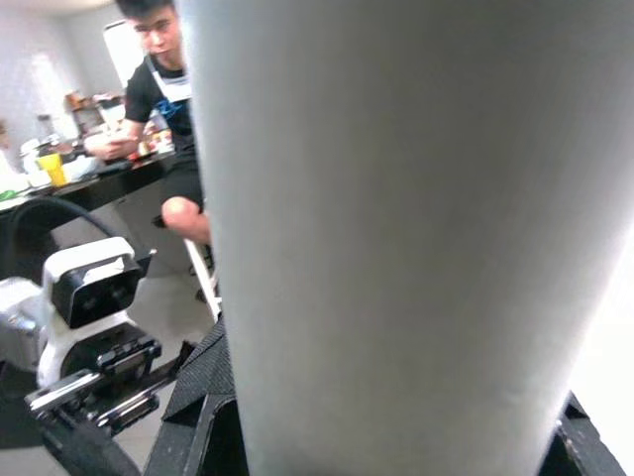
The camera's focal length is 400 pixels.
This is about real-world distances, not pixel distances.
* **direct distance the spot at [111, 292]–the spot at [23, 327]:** 6.8 cm
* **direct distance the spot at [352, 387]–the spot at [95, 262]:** 20.5 cm
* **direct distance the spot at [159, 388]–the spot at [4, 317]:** 10.3 cm
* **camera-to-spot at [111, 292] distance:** 21.9 cm
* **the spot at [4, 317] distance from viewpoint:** 23.8 cm
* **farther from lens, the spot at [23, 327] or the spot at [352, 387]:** The spot at [23, 327]
